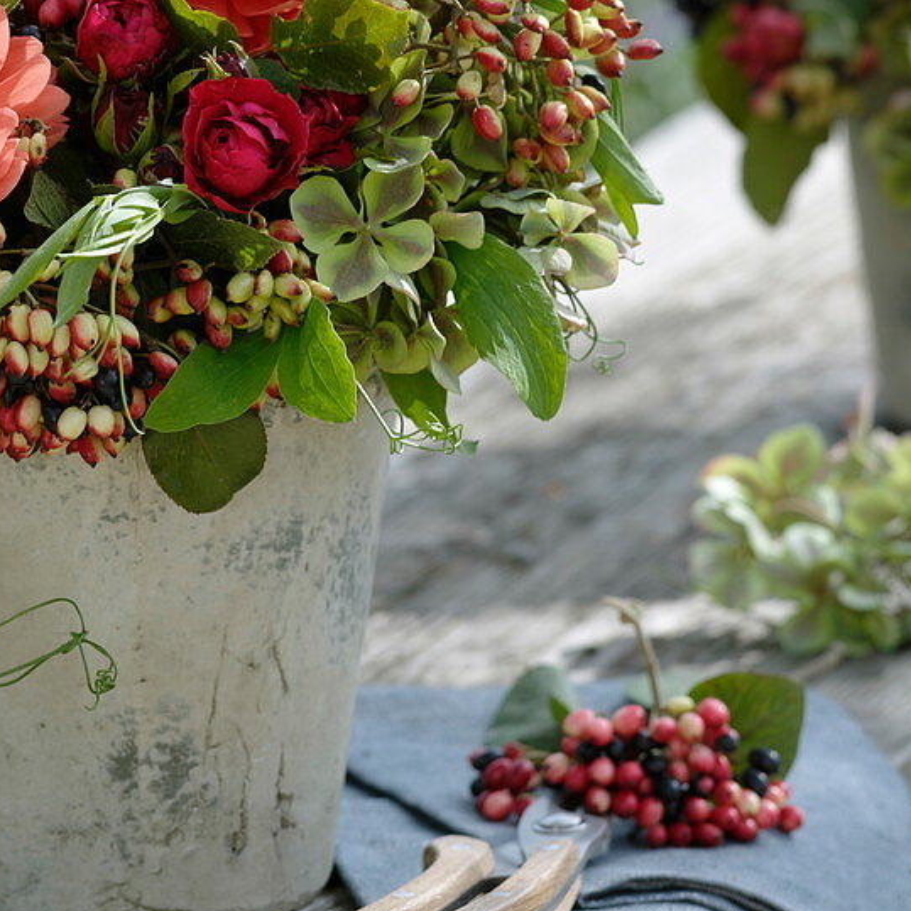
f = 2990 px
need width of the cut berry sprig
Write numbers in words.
Ten centimetres.
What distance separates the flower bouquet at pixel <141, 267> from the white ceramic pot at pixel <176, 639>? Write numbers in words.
Twelve centimetres.
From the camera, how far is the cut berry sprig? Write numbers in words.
Ninety-nine centimetres.
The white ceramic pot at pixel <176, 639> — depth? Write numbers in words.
Ninety-one centimetres.
